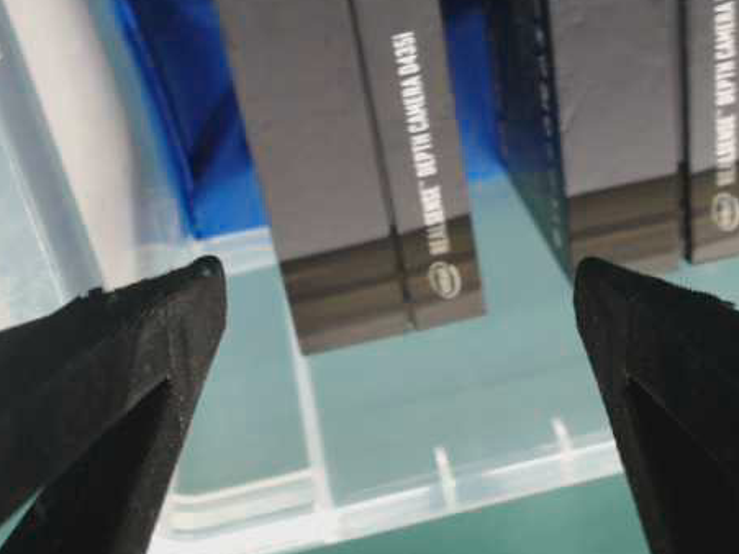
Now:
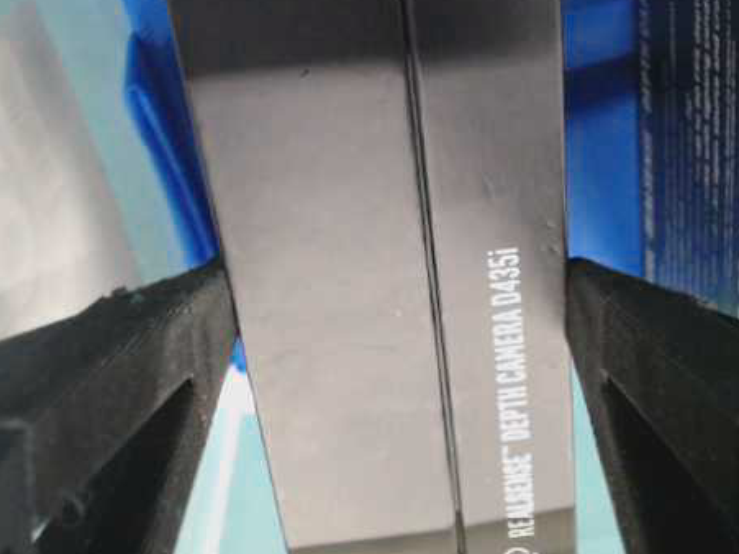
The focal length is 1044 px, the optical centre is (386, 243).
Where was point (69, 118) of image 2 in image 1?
[81, 11]
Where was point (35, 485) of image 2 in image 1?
on the gripper
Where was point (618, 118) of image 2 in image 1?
[461, 27]
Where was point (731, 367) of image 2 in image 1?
on the gripper
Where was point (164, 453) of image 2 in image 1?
on the gripper
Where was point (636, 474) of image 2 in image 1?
on the gripper
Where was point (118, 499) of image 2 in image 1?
on the gripper
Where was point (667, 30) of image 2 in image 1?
out of view
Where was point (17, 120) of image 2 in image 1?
out of view
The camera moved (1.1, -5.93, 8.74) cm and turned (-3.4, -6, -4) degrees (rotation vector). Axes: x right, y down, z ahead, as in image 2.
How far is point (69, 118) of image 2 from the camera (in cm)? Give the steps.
Same point in image 1: (81, 11)
Lens distortion: small
Without the rotation = (81, 11) rotated by (3.4, 6, 4) degrees = (211, -65)
Disparity in y = -65 − 118 = -183 px
Pixels from centre = -65 − 243 = -308 px
Depth = (focal length × move down − pixels from centre × move ahead) ÷ disparity = (1044 × (-5.93) − (-308) × 8.74) ÷ (-183) = (-6190.92 − (-2691.92)) ÷ (-183) = -3499 ÷ (-183) = 19.1 cm
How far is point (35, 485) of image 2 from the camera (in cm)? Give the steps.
Same point in image 1: it moves with the camera, so can't triangulate
Depth by eye ≈ 9.7 cm
